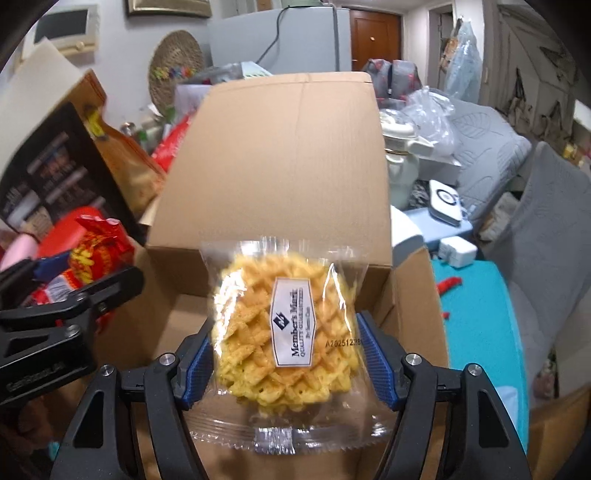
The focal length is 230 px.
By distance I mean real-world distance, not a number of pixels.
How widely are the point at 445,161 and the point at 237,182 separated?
440mm

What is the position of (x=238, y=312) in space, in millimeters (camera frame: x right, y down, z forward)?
(-22, 25, 90)

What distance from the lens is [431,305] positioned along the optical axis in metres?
0.109

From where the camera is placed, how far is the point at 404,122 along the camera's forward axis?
24.7 centimetres

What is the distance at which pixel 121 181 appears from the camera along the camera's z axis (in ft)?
0.752

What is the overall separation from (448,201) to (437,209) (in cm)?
4.1

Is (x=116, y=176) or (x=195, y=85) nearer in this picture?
(x=116, y=176)

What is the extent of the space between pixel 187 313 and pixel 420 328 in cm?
23.9

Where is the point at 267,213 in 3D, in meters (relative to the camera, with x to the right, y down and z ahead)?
(-0.019, -0.032, 0.188)

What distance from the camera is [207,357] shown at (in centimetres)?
8.1

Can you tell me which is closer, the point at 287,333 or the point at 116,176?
the point at 287,333

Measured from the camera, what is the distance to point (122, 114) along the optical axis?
385 mm

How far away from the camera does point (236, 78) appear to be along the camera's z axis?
12.46 inches

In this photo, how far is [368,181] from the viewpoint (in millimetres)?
182

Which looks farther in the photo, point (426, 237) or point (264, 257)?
point (426, 237)

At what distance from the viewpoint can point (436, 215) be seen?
0.291m

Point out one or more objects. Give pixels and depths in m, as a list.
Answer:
- box (277, 166): 0.198 m
- white kettle (398, 163): 0.257 m

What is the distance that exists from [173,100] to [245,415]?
1.935 ft
